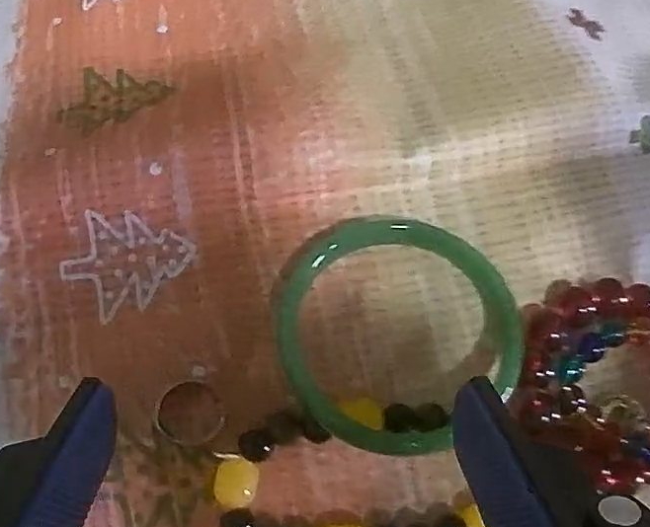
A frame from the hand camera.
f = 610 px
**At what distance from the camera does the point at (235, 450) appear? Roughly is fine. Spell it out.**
sixteen centimetres

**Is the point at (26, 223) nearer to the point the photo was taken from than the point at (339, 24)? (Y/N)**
Y

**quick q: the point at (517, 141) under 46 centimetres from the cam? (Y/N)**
Y

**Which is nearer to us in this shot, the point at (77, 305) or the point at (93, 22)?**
the point at (77, 305)

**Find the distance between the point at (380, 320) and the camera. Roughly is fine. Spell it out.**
eighteen centimetres

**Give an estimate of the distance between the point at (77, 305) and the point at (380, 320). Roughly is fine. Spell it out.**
nine centimetres

